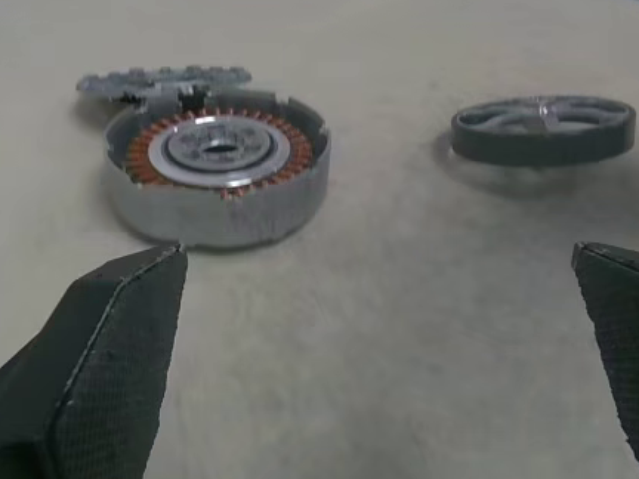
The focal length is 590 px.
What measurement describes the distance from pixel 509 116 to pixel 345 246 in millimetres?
100

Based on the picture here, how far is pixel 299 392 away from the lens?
0.167 m

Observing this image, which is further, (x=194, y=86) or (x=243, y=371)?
(x=194, y=86)

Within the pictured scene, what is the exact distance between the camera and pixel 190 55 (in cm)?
36.7

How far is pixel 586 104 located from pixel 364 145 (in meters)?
0.102

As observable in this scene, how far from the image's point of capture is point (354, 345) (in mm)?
181

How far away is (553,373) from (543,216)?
0.084 metres

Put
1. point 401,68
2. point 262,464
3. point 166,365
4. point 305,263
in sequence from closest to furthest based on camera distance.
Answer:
point 166,365 → point 262,464 → point 305,263 → point 401,68

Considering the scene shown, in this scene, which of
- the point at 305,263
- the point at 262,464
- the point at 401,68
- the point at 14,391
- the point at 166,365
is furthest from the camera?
the point at 401,68

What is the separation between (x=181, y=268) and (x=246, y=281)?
0.338 feet

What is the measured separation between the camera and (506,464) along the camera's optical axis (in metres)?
0.150

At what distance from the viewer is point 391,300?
0.646ft

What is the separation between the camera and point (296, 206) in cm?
21.5

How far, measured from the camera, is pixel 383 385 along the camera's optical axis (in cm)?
17.0

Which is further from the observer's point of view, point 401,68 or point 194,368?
point 401,68

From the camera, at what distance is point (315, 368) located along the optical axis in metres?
0.174

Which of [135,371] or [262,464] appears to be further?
[262,464]

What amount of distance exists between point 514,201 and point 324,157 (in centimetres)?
8.5

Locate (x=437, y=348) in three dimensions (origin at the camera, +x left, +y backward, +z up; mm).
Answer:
(-36, -181, -33)

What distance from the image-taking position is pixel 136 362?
7.8 cm

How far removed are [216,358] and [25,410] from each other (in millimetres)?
119

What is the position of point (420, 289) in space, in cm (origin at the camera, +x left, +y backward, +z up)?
(-3.5, -20.2, -1.7)

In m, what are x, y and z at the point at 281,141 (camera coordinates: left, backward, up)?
(0.015, -0.236, 0.040)
